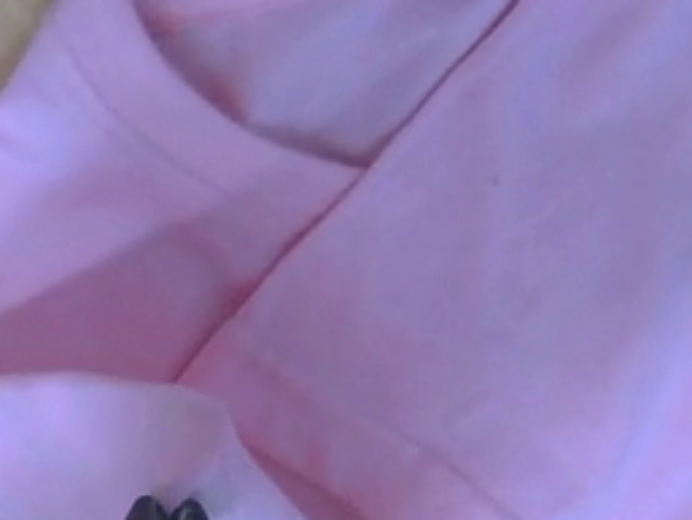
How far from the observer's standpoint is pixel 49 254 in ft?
0.764

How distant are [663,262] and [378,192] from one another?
0.238 feet

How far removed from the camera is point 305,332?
25.4cm

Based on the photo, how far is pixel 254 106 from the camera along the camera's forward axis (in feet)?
0.744

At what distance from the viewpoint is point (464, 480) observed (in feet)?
0.920

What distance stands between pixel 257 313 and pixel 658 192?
0.313 ft

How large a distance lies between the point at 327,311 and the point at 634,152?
0.077m

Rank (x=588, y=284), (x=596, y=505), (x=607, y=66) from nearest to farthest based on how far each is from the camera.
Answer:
(x=607, y=66), (x=588, y=284), (x=596, y=505)

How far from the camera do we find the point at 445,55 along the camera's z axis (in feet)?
0.765

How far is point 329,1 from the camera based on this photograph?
0.222 metres

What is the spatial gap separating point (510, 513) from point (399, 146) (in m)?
0.109

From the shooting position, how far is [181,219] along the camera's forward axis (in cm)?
23.5

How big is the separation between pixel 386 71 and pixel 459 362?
75 millimetres

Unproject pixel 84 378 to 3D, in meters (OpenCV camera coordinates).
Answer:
(-0.057, 0.026, 0.226)

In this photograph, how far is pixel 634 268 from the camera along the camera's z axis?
26.3 cm

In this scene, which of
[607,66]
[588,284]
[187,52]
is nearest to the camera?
[187,52]

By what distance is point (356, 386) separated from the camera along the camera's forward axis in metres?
0.263

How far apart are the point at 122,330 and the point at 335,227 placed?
0.180ft

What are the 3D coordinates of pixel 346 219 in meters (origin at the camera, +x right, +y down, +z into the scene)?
(-0.001, -0.009, 0.243)

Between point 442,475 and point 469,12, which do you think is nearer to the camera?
point 469,12

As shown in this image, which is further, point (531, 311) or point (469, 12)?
point (531, 311)

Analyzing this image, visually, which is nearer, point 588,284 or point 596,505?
point 588,284

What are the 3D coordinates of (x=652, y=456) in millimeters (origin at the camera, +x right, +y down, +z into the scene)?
(80, 52, 286)
